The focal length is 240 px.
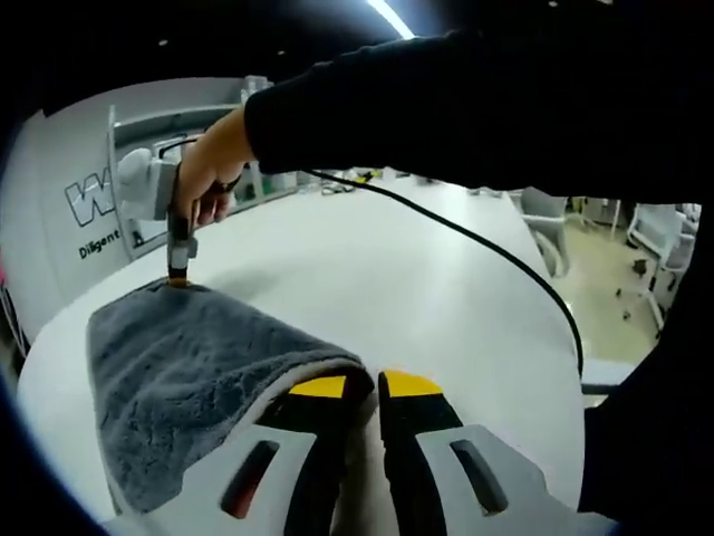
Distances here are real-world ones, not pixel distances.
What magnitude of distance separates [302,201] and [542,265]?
3.031 feet

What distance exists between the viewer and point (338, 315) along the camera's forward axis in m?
0.20

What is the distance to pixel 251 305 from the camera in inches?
9.23

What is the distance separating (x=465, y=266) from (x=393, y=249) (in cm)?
10.8

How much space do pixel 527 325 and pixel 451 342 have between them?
0.07m

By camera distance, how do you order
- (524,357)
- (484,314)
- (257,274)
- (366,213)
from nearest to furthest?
(524,357) < (484,314) < (257,274) < (366,213)

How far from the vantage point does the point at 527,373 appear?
10.8 centimetres

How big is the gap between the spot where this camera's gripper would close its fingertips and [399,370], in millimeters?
34

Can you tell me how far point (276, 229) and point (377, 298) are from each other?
0.41 meters

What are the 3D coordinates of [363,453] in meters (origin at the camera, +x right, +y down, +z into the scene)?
(0.001, 0.091, 0.089)

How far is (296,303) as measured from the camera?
8.99 inches

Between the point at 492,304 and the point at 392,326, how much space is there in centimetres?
8.9

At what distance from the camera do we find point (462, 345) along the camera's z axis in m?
0.15

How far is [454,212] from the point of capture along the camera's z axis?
46.9 centimetres

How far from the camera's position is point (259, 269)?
1.062 feet

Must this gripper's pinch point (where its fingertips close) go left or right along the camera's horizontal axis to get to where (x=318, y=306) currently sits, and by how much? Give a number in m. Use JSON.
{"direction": "left", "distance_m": 0.037}

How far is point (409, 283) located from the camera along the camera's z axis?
234 millimetres

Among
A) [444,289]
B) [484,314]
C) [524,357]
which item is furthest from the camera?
[444,289]

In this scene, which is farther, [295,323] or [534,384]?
[295,323]

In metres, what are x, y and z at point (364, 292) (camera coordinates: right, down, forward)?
(0.003, 0.025, 0.233)

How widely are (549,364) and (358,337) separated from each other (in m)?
0.14

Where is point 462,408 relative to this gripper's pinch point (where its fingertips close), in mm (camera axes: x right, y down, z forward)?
(57, 25, -22)

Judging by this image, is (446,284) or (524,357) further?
(446,284)

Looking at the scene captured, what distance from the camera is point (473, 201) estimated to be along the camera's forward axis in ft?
1.86

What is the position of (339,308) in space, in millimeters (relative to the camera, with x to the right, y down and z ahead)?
(-19, 38, 212)

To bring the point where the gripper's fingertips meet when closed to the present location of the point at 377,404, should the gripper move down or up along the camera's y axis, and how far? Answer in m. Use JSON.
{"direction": "down", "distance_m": 0.025}

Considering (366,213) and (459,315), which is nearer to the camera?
(459,315)
